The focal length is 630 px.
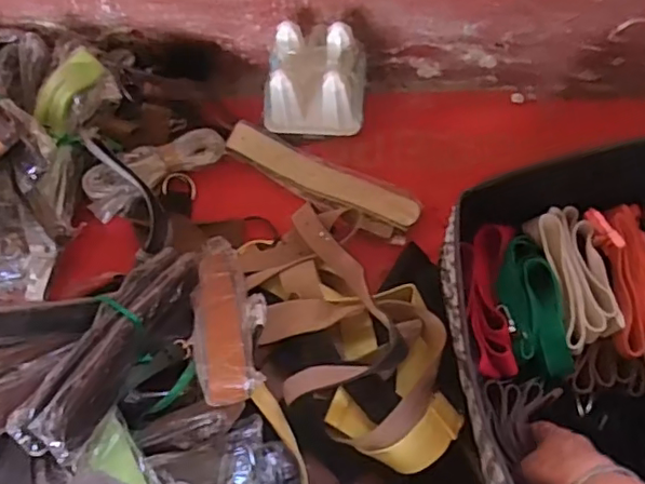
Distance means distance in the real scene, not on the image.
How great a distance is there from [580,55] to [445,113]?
0.182 metres

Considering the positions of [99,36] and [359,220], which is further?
[99,36]

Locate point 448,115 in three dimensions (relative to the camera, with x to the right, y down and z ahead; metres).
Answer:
(0.170, -0.170, 0.848)

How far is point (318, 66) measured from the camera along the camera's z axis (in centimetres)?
77.0

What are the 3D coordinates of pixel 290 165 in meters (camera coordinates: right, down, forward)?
(-0.040, -0.094, 0.783)

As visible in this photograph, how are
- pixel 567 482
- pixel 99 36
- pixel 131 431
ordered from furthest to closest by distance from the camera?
pixel 99 36, pixel 131 431, pixel 567 482

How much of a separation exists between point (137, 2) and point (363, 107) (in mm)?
312

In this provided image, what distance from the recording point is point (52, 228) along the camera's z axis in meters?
0.710

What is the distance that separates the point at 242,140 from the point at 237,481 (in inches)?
16.87

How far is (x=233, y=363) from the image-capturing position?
0.462 m

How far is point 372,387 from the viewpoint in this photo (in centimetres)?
61.1

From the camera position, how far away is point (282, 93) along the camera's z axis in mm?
734

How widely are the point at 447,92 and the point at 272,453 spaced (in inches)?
21.30

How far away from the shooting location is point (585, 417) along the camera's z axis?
2.035ft

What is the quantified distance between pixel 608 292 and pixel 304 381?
1.065 feet

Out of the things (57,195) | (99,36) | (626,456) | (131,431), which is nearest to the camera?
(131,431)

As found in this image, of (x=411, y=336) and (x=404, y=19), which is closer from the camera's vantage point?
(x=411, y=336)

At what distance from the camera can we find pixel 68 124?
748 mm

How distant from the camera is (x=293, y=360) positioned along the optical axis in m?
0.667

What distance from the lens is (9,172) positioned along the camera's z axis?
0.705m

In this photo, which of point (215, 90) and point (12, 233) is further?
point (215, 90)

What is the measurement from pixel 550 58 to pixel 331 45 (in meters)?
0.290

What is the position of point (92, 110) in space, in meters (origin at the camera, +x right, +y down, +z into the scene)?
(-0.277, -0.158, 0.761)
